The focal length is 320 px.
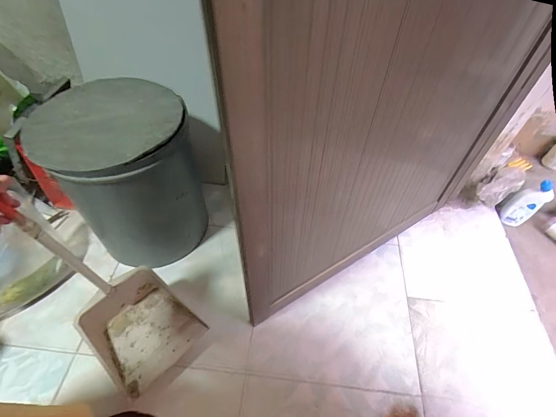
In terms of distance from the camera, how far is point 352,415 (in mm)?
848

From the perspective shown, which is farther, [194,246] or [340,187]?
[194,246]

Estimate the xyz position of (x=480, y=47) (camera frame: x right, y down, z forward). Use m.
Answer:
(0.410, -0.327, 0.640)

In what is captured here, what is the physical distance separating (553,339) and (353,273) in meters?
0.652

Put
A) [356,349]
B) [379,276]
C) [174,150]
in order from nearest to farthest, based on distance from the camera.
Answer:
[174,150], [356,349], [379,276]

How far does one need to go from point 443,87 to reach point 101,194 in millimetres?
861

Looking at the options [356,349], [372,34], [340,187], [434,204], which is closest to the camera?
[372,34]

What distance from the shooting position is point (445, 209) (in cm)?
129.5

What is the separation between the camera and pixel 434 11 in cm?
47.3

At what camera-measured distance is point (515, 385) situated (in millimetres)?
920

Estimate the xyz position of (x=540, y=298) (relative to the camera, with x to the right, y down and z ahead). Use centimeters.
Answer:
(90.8, 31.2, 109.2)

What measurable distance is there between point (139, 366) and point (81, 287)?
396 mm

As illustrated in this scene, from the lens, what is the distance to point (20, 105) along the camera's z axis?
1.026 meters

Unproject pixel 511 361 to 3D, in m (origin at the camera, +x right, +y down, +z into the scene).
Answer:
(0.706, 0.463, 0.955)

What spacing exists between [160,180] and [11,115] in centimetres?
61.2

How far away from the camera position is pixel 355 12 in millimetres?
400

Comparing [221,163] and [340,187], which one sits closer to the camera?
[340,187]

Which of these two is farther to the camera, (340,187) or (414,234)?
(414,234)

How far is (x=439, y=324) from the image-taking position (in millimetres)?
1009

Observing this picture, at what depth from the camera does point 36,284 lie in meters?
0.975

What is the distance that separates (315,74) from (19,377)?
1113 millimetres

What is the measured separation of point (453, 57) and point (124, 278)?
0.944 metres

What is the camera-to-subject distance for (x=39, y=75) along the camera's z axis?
120.1cm
